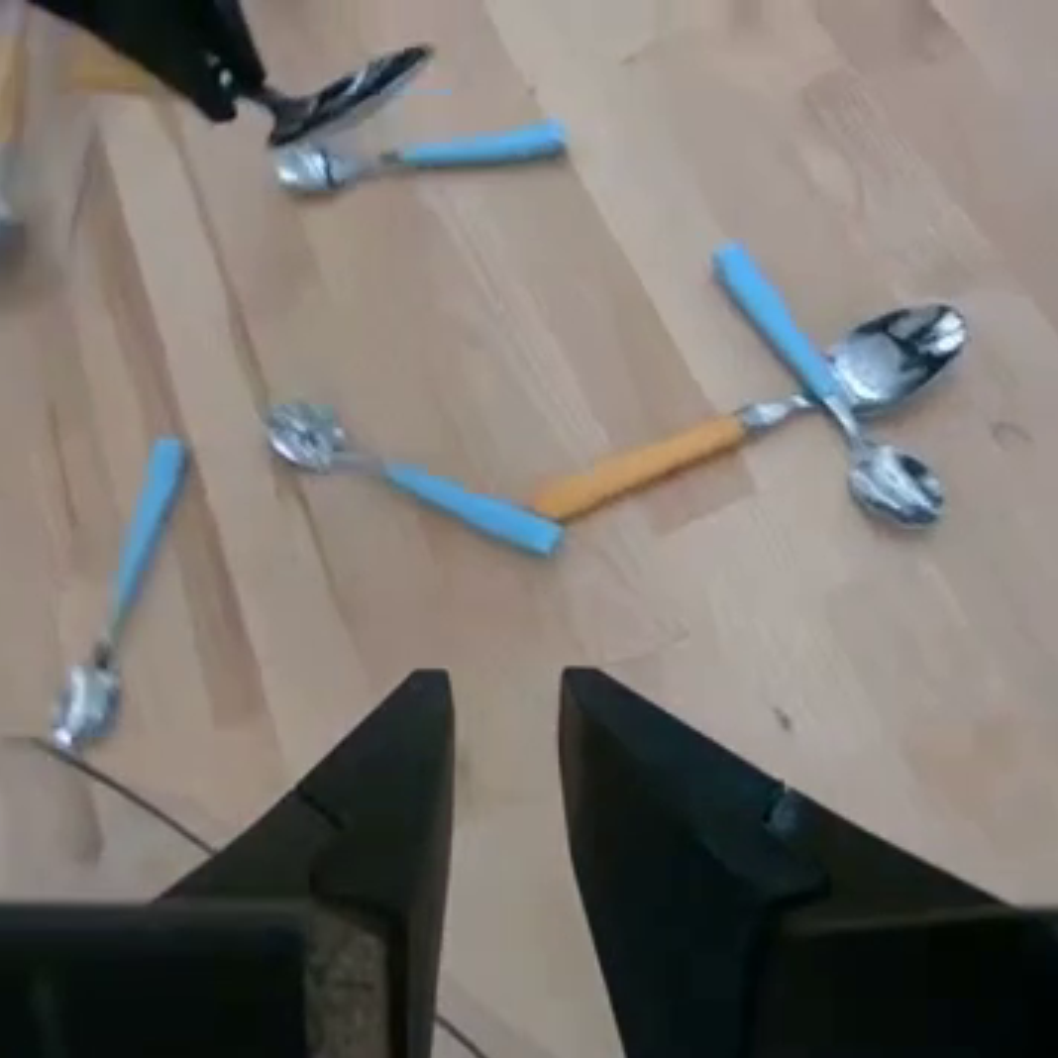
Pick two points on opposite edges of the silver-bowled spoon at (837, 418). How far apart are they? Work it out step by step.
Actual span ~ 14.5 cm
Edges: (717, 276), (926, 524)
Span in the image = sqrt((926 - 717)**2 + (524 - 276)**2) = 324 px
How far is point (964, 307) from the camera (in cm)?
41.2
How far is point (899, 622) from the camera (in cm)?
37.8
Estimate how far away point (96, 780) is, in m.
0.446
